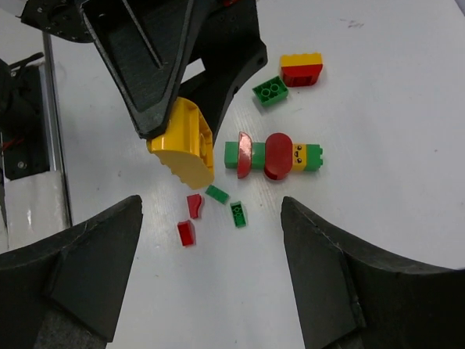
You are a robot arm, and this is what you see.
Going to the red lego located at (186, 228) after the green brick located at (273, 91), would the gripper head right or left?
Left.

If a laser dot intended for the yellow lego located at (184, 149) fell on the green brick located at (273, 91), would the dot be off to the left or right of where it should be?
Right.

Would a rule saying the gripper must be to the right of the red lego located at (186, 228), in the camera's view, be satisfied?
Yes.

